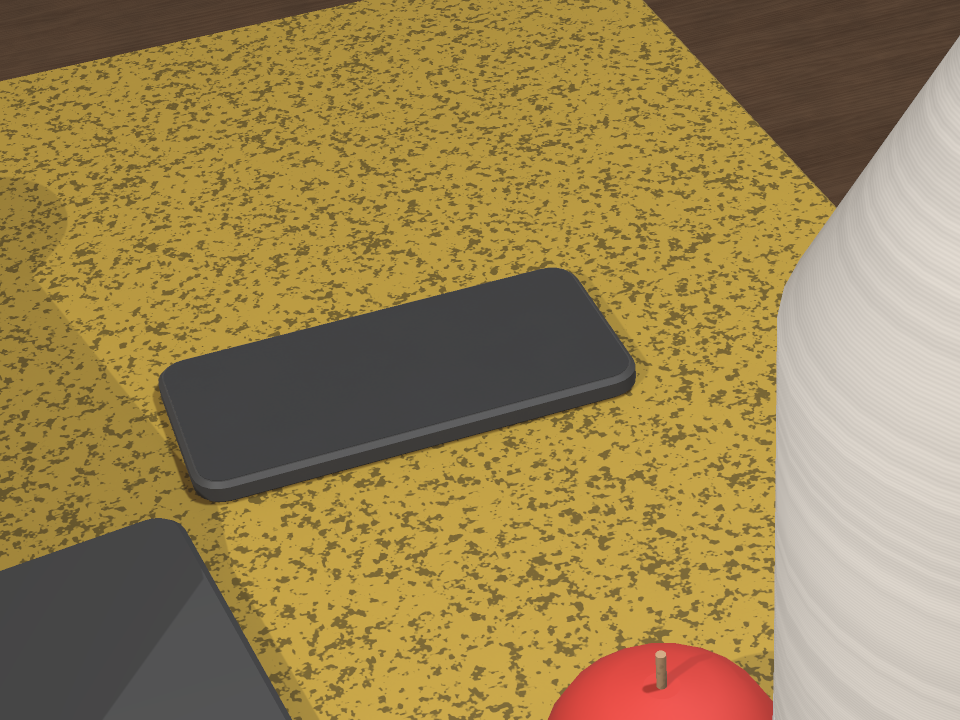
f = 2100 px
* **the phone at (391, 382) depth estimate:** 67.3 cm
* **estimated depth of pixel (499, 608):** 59.7 cm
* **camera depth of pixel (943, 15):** 222.1 cm
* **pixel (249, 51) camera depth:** 88.0 cm
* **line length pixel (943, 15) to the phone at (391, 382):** 167.5 cm
